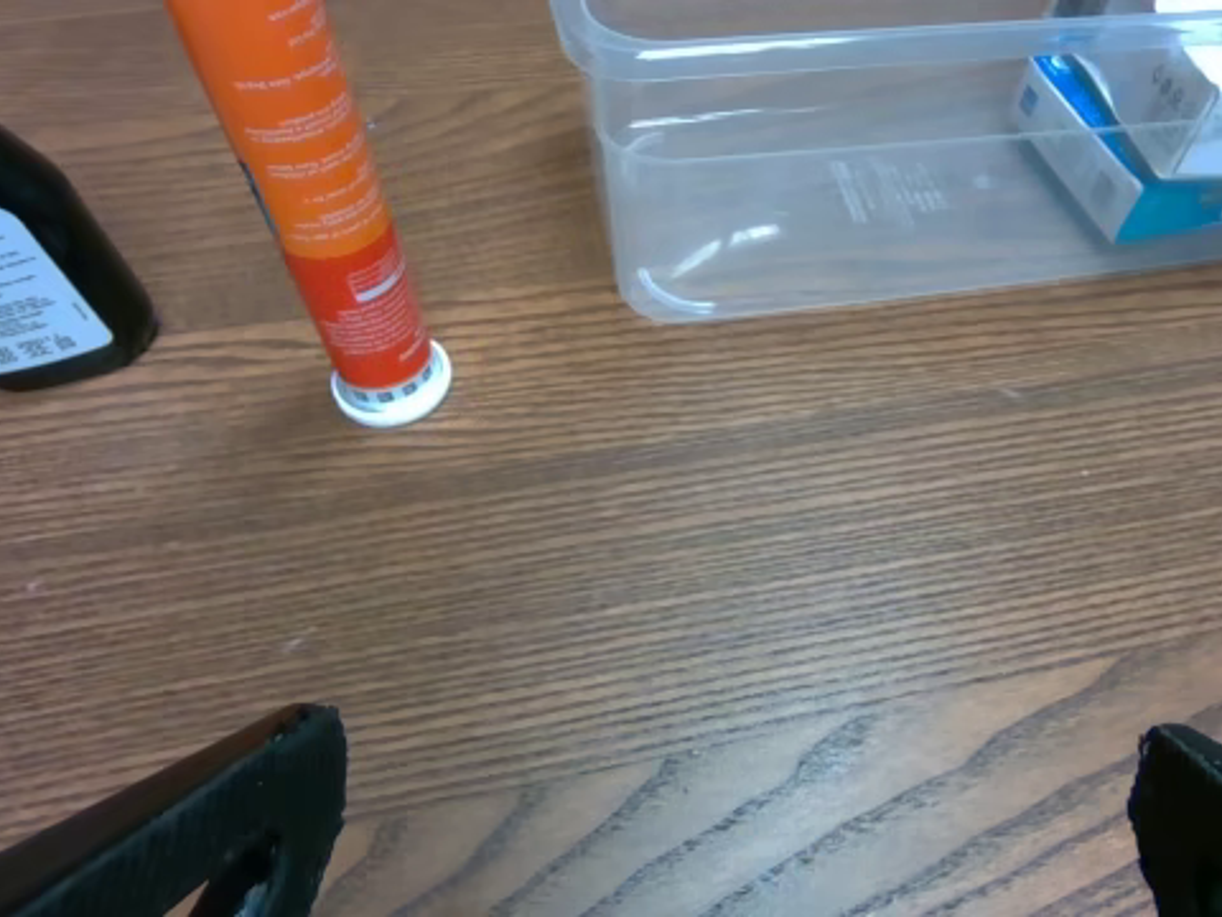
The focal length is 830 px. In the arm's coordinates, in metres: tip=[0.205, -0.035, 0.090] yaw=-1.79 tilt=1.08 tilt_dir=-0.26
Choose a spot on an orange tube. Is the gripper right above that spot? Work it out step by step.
Orange tube: at (260, 47)
Where the gripper would land: (700, 889)
Offset right in the image: about -0.091 m
Offset up in the image: about 0.126 m
Image right, in the arm's axes = (cos(yaw), sin(yaw)) = (cos(-1.79), sin(-1.79)) = (-0.217, -0.976)
Image up, in the arm's axes = (-sin(yaw), cos(yaw)) = (0.976, -0.217)
Move = offset right * image right + offset up * image up = -0.091 * (-0.217, -0.976) + 0.126 * (0.976, -0.217) = (0.143, 0.061) m
New position = tip + move = (0.205, -0.035) + (0.143, 0.061) = (0.348, 0.026) m
Distance to move = sqrt(0.143^2 + 0.061^2) = 0.155 m
Lined up (within 0.02 m)? 0.155 >= 0.02, so no
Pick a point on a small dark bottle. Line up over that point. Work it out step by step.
Small dark bottle: at (34, 304)
Where the gripper would land: (700, 889)
Offset right in the image: about -0.186 m
Offset up in the image: about 0.136 m
Image right, in the arm's axes = (cos(yaw), sin(yaw)) = (cos(-1.79), sin(-1.79)) = (-0.217, -0.976)
Image up, in the arm's axes = (-sin(yaw), cos(yaw)) = (0.976, -0.217)
Move = offset right * image right + offset up * image up = -0.186 * (-0.217, -0.976) + 0.136 * (0.976, -0.217) = (0.173, 0.152) m
New position = tip + move = (0.205, -0.035) + (0.173, 0.152) = (0.378, 0.117) m
Distance to move = sqrt(0.173^2 + 0.152^2) = 0.230 m
Lined up to begin with (within 0.02 m)? 0.230 >= 0.02, so no
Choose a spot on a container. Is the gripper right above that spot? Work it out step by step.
Container: at (826, 177)
Where the gripper would land: (700, 889)
Offset right in the image: about 0.029 m
Offset up in the image: about 0.169 m
Image right, in the arm's axes = (cos(yaw), sin(yaw)) = (cos(-1.79), sin(-1.79)) = (-0.217, -0.976)
Image up, in the arm's axes = (-sin(yaw), cos(yaw)) = (0.976, -0.217)
Move = offset right * image right + offset up * image up = 0.029 * (-0.217, -0.976) + 0.169 * (0.976, -0.217) = (0.159, -0.065) m
New position = tip + move = (0.205, -0.035) + (0.159, -0.065) = (0.364, -0.100) m
Distance to move = sqrt(0.159^2 + (-0.065)^2) = 0.172 m
Lined up (within 0.02 m)? 0.172 >= 0.02, so no
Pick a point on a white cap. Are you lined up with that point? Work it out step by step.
White cap: at (395, 406)
Where the gripper would land: (700, 889)
Offset right in the image: about -0.091 m
Offset up in the image: about 0.122 m
Image right, in the arm's axes = (cos(yaw), sin(yaw)) = (cos(-1.79), sin(-1.79)) = (-0.217, -0.976)
Image up, in the arm's axes = (-sin(yaw), cos(yaw)) = (0.976, -0.217)
Move = offset right * image right + offset up * image up = -0.091 * (-0.217, -0.976) + 0.122 * (0.976, -0.217) = (0.139, 0.062) m
New position = tip + move = (0.205, -0.035) + (0.139, 0.062) = (0.344, 0.027) m
Distance to move = sqrt(0.139^2 + 0.062^2) = 0.152 m
Lined up (within 0.02 m)? 0.152 >= 0.02, so no
